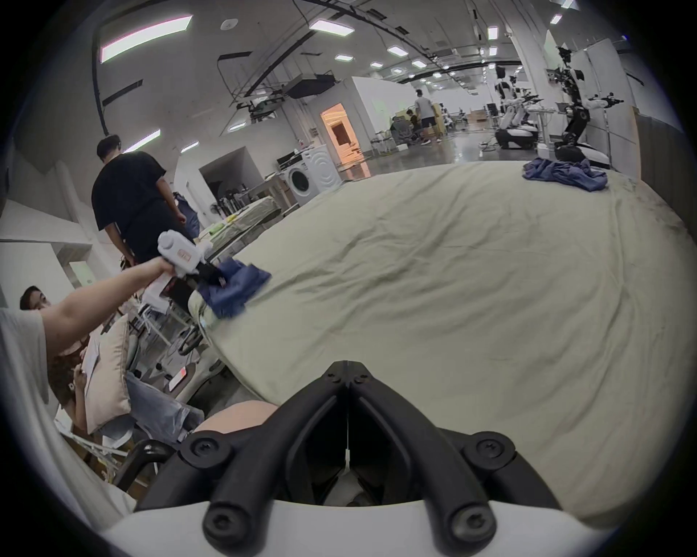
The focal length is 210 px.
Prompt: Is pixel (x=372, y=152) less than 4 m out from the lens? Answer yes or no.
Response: No

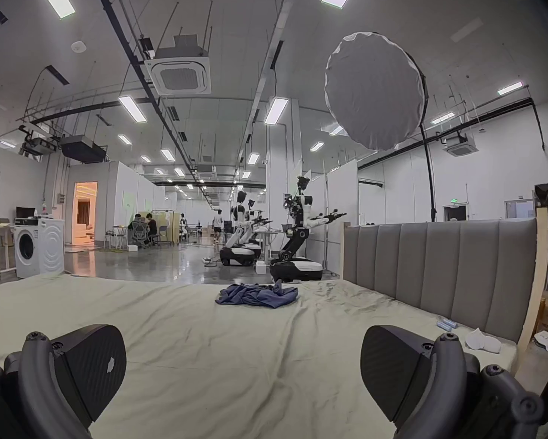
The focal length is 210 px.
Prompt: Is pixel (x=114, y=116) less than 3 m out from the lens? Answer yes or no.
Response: No

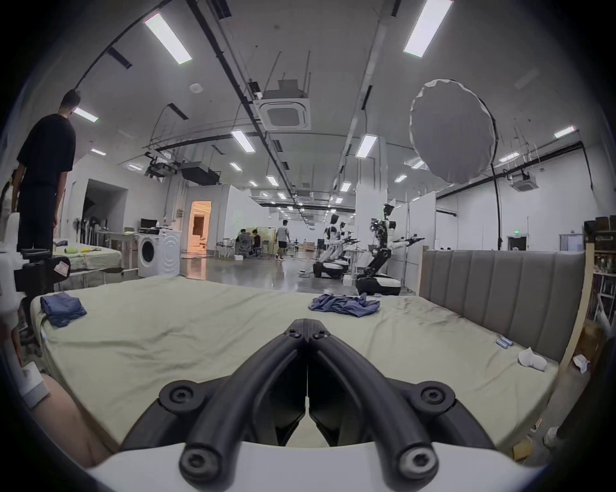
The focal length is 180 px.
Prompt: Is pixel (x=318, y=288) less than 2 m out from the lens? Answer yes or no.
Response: No

